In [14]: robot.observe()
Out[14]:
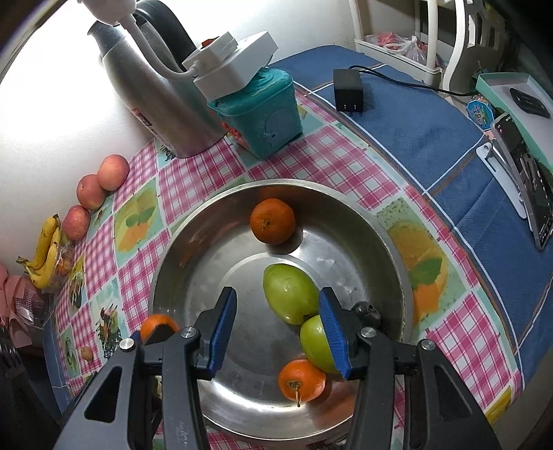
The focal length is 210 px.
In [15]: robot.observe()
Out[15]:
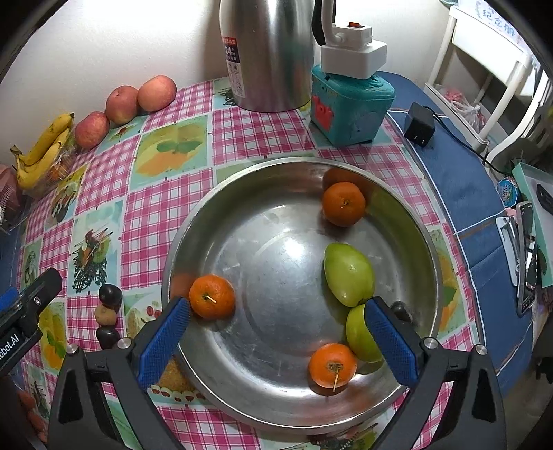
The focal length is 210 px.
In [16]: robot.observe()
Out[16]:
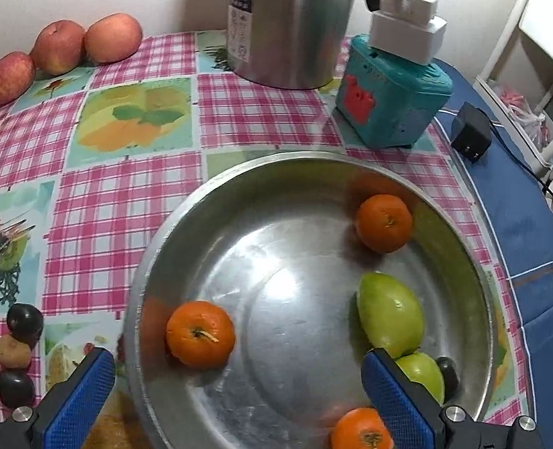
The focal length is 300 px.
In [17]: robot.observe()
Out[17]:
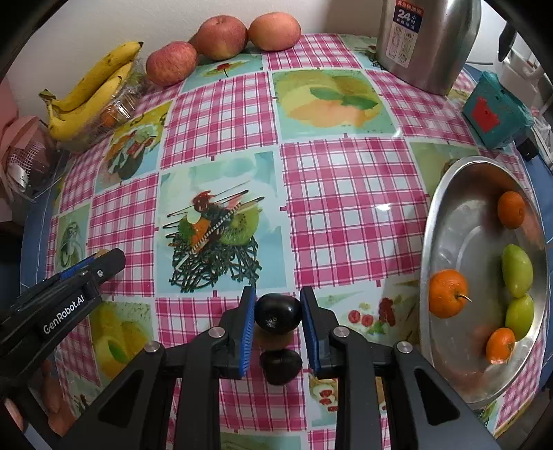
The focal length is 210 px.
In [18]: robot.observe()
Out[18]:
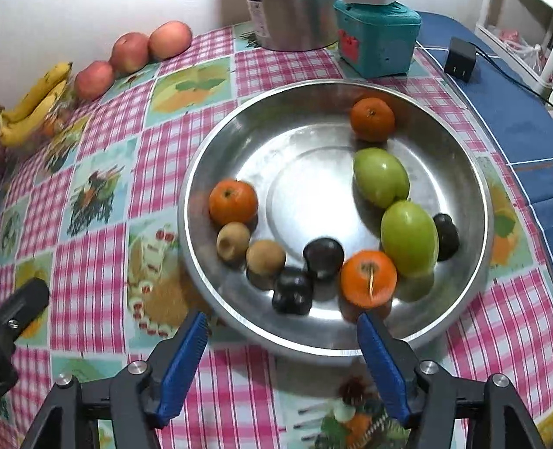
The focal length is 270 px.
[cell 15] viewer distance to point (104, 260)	0.19m
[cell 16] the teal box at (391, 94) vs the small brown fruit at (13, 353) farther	the teal box
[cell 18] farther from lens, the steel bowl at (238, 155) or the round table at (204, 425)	the steel bowl
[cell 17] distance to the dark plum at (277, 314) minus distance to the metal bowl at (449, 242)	-0.04m
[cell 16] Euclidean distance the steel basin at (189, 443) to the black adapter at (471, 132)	0.37m
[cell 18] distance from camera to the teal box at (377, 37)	0.21m
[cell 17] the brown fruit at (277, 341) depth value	0.13m
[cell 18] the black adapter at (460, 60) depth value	0.23m
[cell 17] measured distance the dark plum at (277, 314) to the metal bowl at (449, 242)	0.15m
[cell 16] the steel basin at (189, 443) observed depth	0.11m
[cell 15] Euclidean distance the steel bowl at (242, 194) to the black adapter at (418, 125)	0.26m
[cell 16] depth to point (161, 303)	0.15m
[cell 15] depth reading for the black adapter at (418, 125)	0.21m
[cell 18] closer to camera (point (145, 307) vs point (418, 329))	point (418, 329)
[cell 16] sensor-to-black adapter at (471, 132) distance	0.27m
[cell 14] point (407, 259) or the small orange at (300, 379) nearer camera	the small orange at (300, 379)
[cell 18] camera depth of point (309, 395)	0.15m
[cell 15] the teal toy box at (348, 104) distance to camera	0.17m
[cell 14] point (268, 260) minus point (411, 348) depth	0.13m
